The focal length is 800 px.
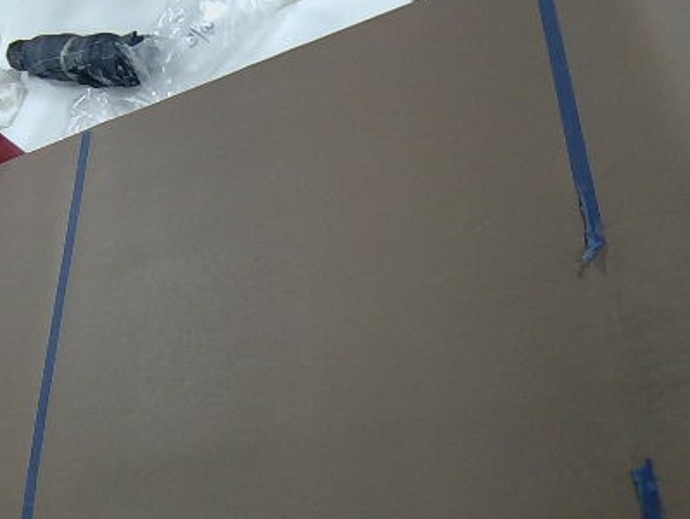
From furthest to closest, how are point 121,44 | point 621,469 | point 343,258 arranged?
1. point 121,44
2. point 343,258
3. point 621,469

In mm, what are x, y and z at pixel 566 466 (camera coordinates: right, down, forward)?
(110, 104, 408)

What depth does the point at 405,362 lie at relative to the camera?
0.472 m

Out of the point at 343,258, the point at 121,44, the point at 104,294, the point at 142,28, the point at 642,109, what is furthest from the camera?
the point at 142,28

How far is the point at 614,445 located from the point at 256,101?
0.375m

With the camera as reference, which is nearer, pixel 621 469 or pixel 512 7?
pixel 621 469

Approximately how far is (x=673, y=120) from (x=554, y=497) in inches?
8.75

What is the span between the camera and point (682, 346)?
0.412 m

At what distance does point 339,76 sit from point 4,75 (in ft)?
1.914

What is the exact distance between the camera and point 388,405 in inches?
18.28

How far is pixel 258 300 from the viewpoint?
54.1 centimetres

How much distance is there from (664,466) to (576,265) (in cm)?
11.8

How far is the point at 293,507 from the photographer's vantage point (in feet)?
1.508

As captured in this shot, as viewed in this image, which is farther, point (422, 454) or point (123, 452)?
point (123, 452)

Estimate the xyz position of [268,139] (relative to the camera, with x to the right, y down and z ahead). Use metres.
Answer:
(-0.058, -0.090, 0.609)

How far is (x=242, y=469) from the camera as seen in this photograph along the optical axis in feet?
1.592

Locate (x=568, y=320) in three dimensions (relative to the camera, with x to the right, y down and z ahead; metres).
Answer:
(0.119, 0.033, 0.443)

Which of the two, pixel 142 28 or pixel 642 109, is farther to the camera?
pixel 142 28

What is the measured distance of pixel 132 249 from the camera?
619mm

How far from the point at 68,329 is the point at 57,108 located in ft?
1.342

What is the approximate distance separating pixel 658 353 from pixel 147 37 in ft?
2.050

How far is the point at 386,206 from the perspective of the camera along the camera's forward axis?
53.1 cm

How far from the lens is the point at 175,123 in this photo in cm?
66.5
